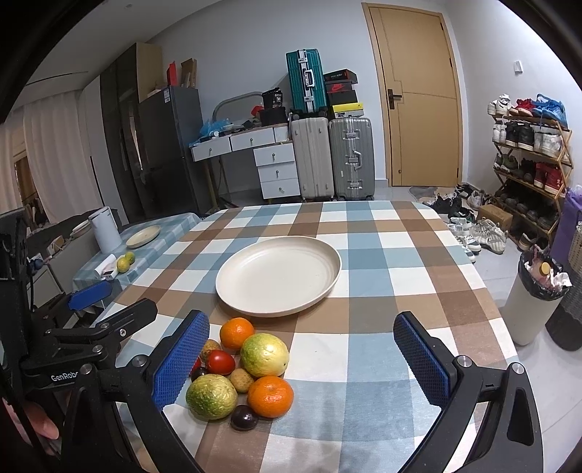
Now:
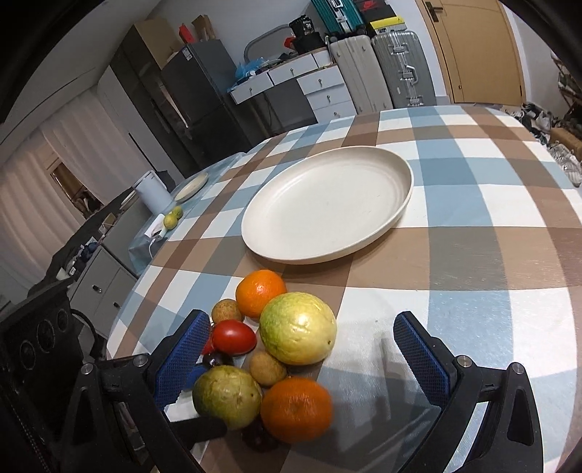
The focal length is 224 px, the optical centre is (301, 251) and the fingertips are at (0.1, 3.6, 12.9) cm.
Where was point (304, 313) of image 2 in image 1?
[272, 345]
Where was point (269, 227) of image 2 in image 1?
[238, 289]
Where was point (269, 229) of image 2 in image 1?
[238, 289]
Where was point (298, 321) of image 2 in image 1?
[269, 348]
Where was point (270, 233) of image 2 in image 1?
[240, 293]
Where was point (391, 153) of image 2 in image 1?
[327, 245]
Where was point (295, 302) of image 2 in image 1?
[267, 336]
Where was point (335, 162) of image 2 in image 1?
[287, 246]
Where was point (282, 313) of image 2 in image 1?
[259, 343]
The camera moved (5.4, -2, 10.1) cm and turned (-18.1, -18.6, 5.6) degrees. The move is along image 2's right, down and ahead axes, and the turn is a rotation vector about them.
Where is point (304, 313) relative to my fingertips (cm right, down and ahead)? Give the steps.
Match in image 1: (272, 345)
Lens distortion: small
With the camera's turn undone = (272, 345) rotated by (18.1, 18.6, -5.6) degrees = (351, 268)
Shift in x = 351 - 304 = 47 px
Pixels from centre = 351 - 301 = 50 px
Depth = (focal length * move right - pixels from centre * move ahead) / shift = (224 * 5.4 - 50 * 10.1) / 47 = (1209.6 - 505) / 47 = 704.6 / 47 = 15.0 cm
Right of the camera = (x - centre x) * depth / focal length = (304 - 301) * 15.0 / 224 = 0.2 cm
Down from the camera = (y - centre y) * depth / focal length = (313 - 251) * 15.0 / 224 = 4.2 cm
From the fingertips = (right, down, depth) - fingertips = (0.2, 4.2, 15.0) - (0.1, 3.6, 12.9) = (0.1, 0.6, 2.1) cm
Between the fingers? no
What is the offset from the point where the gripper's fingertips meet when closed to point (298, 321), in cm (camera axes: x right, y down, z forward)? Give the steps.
Match in image 1: (269, 348)
Lens distortion: small
With the camera's turn undone = (269, 348) rotated by (18.1, 18.6, -5.6) degrees = (348, 271)
Shift in x = 348 - 298 = 50 px
Pixels from centre = 348 - 301 = 47 px
Depth = (focal length * move right - pixels from centre * move ahead) / shift = (224 * 5.4 - 47 * 10.1) / 50 = (1209.6 - 474.7) / 50 = 734.9 / 50 = 14.7 cm
Right of the camera = (x - centre x) * depth / focal length = (298 - 301) * 14.7 / 224 = -0.2 cm
Down from the camera = (y - centre y) * depth / focal length = (321 - 251) * 14.7 / 224 = 4.6 cm
From the fingertips = (right, down, depth) - fingertips = (-0.2, 4.6, 14.7) - (0.1, 3.6, 12.9) = (-0.3, 1.0, 1.8) cm
Between the fingers? maybe
